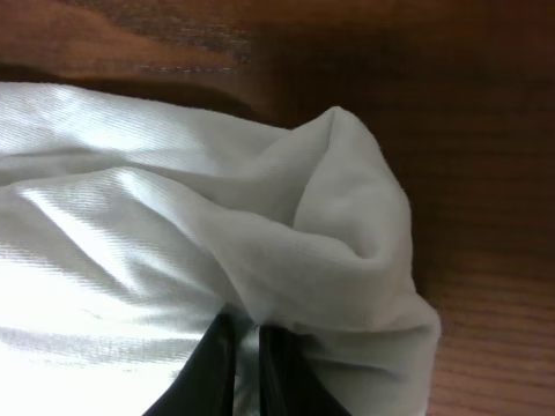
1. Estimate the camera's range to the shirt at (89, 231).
0.090 meters
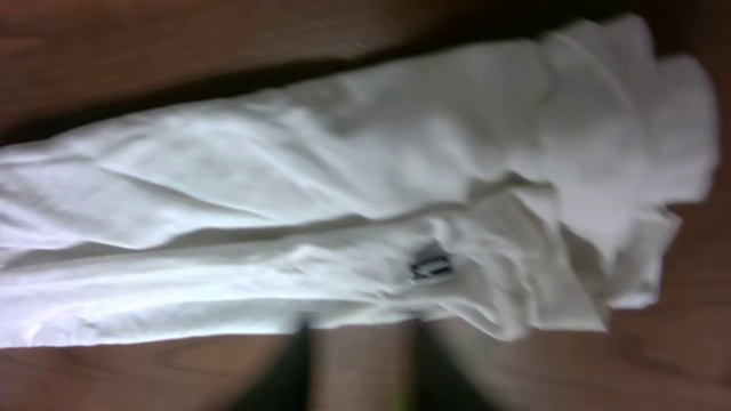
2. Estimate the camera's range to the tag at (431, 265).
0.164 meters
